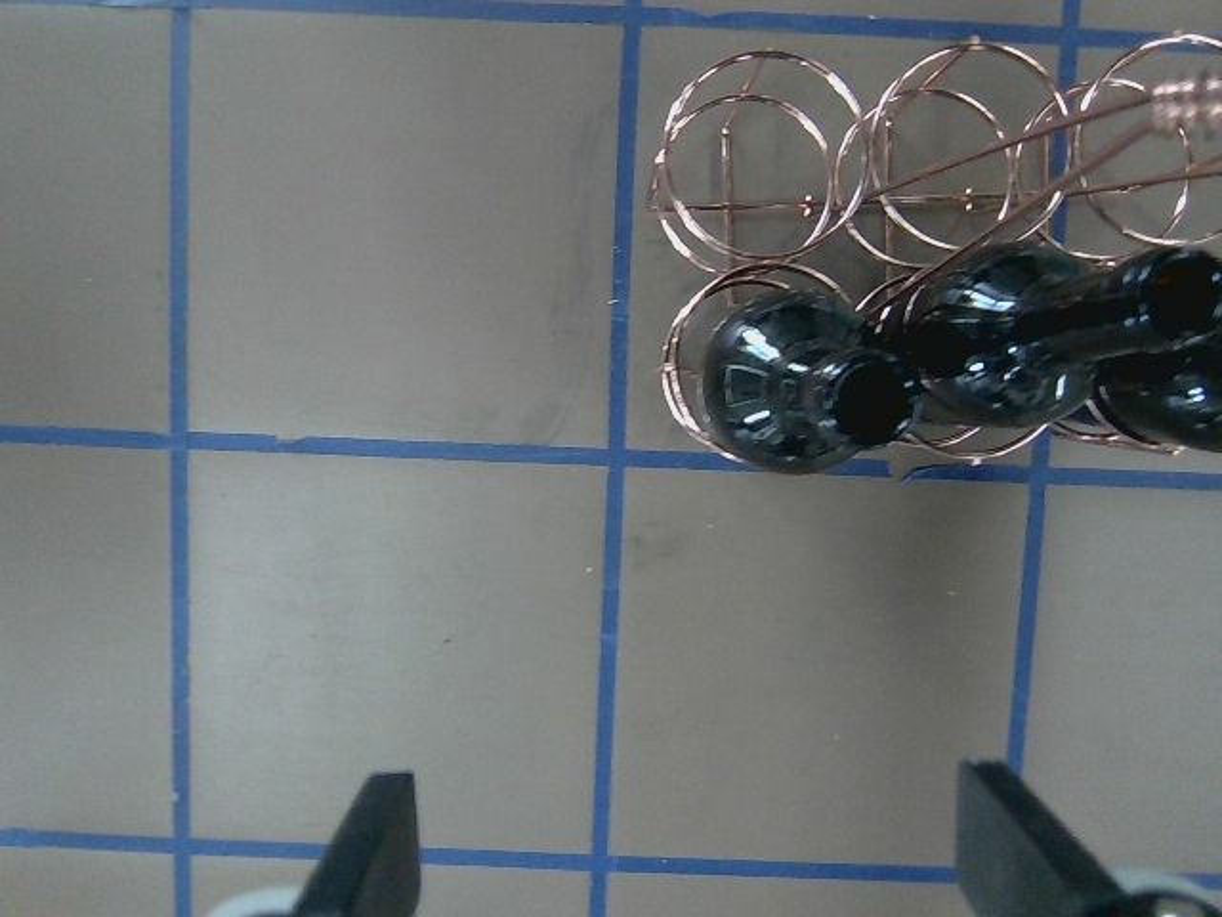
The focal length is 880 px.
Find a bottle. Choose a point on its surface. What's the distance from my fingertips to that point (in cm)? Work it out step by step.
Where the fingertips would meet: pixel (682, 784), depth ≈ 16.0 cm
Bottle: pixel (842, 396), depth ≈ 23.8 cm
Forward = object depth − fingertip depth = 23.8 − 16.0 = 7.8 cm
Right of the fingertips ≈ 4.9 cm
Down from the fingertips ≈ -7.5 cm
Distance = √(forward² + right² + down²) = √(7.8² + 4.9² + (-7.5)²) = 11.9 cm
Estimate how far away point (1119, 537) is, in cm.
49.7
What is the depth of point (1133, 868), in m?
0.517
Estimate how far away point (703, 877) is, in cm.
51.8
